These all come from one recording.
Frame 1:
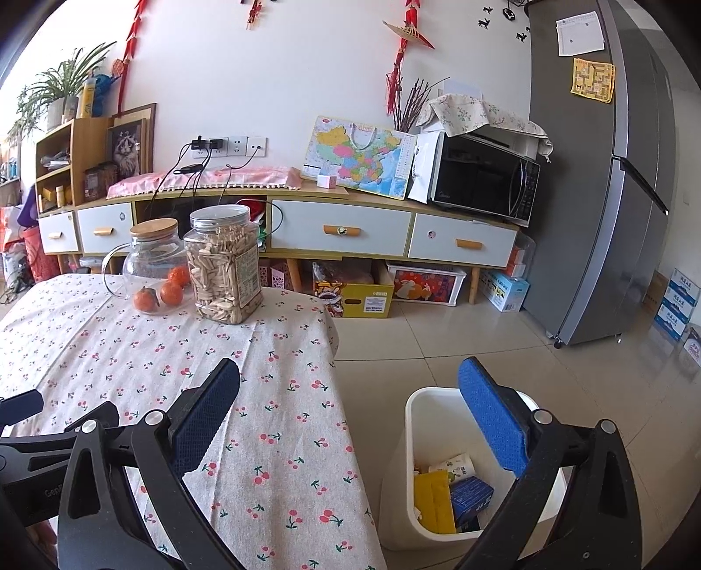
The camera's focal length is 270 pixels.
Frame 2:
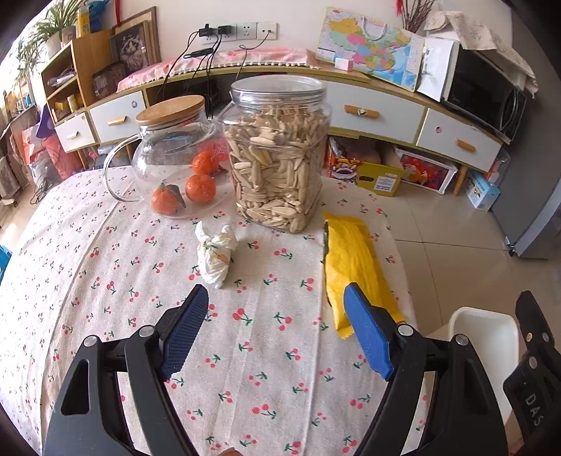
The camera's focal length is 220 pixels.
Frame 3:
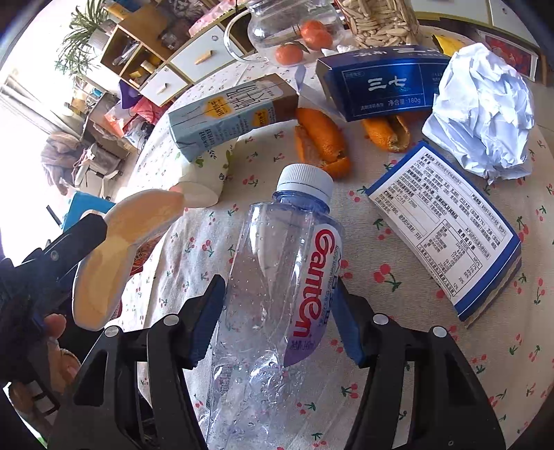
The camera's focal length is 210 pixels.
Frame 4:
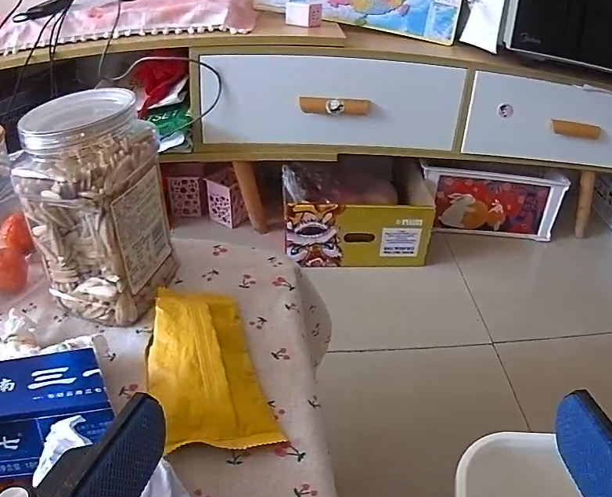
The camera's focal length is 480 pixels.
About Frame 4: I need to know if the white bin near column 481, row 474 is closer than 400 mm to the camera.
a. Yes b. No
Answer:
a.
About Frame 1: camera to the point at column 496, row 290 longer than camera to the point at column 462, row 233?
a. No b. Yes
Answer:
b.
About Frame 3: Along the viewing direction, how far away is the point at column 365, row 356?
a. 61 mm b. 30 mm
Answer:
a.
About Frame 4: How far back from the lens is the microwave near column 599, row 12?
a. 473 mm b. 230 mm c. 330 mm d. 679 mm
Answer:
d.
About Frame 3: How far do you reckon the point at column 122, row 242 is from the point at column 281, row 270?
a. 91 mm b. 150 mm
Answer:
a.
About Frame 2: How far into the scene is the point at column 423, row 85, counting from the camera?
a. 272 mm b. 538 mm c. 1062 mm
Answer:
b.
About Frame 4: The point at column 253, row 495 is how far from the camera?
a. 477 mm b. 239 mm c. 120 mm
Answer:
b.
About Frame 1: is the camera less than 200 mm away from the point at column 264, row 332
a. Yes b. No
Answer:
b.
